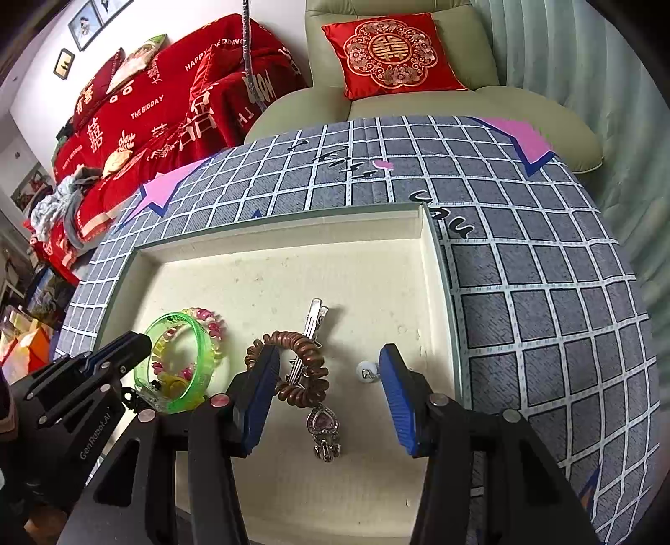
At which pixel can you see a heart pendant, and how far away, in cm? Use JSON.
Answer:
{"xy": [323, 424], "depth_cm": 12.8}

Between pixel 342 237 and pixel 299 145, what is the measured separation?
0.656 feet

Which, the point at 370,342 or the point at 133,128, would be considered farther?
the point at 133,128

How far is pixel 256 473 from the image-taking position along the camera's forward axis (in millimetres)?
122

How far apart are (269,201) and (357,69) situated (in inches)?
28.41

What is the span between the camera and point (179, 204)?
0.311 m

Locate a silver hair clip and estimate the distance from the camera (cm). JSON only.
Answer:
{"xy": [314, 319], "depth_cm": 16.1}

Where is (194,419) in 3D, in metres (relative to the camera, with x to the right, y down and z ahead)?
(-0.042, 0.042, 0.065)

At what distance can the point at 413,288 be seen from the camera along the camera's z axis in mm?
166

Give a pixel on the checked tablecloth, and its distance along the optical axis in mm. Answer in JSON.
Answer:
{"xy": [545, 302], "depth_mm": 137}

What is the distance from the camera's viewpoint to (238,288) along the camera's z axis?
0.197m

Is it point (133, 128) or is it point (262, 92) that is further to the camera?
point (133, 128)

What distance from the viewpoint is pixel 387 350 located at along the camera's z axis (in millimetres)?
112

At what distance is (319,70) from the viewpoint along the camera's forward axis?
0.741 metres

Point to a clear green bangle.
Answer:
[197,336]

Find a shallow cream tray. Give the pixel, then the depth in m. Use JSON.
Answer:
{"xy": [431, 260], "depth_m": 0.150}

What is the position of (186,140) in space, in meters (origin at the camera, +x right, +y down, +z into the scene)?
(-0.481, -0.499, 0.679)

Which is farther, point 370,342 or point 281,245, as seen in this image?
point 281,245

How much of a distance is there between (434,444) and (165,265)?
11.20 inches

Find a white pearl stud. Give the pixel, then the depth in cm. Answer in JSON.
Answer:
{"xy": [365, 371], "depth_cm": 14.0}

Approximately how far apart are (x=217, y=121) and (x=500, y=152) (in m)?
0.764

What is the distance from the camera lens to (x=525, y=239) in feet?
0.546

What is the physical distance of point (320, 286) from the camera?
0.595ft
